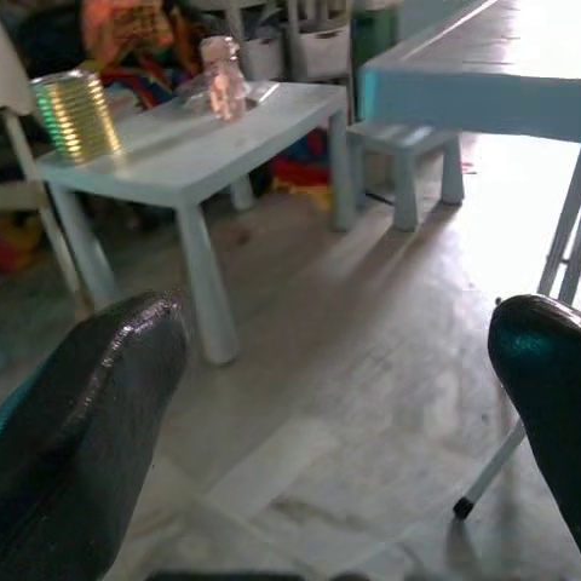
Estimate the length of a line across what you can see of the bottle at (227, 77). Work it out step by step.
True size ≈ 8.9 cm
Endpoints: (207, 81), (243, 75)
Apparent size = √((243 − 207)² + (81 − 75)²) = 36 px
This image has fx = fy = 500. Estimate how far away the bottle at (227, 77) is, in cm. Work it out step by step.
Distance = focal length × true size ÷ apparent size = 500 × 8.9 ÷ 36 = 123.6 cm
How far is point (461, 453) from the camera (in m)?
0.923
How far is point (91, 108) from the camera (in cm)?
108.9
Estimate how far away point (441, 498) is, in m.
0.861
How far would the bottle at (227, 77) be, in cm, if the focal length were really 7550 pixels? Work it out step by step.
Distance = focal length × true size ÷ apparent size = 7550 × 8.9 ÷ 36 = 1866.5 cm
